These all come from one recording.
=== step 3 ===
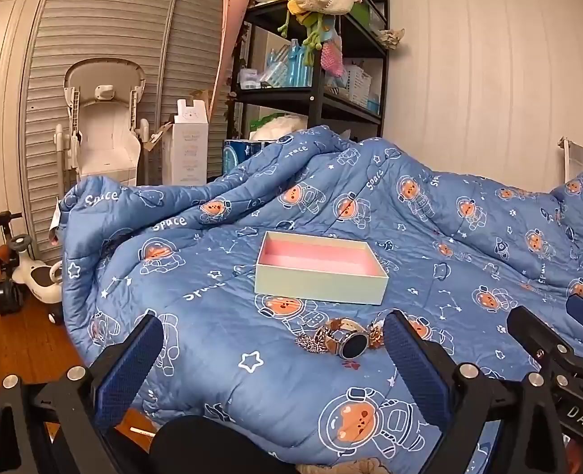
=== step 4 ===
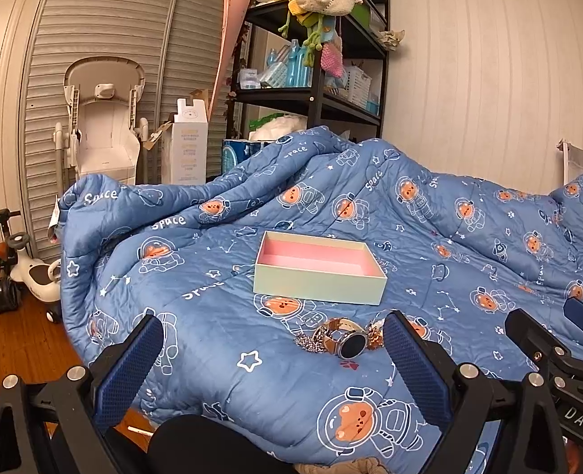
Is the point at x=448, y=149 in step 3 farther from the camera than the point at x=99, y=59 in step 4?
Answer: Yep
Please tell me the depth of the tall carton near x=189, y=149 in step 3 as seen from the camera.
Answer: 79.5 centimeters
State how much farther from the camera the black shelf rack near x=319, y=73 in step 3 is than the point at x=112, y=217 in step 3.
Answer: 48.3 centimeters
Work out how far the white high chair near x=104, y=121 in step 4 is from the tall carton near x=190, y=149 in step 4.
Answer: 87.7 centimeters
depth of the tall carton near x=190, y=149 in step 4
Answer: 79.8 centimeters
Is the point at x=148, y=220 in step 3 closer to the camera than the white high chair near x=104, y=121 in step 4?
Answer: Yep
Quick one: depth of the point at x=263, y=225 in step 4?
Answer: 67.9 centimeters
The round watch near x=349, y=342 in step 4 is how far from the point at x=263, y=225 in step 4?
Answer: 42.8 centimeters
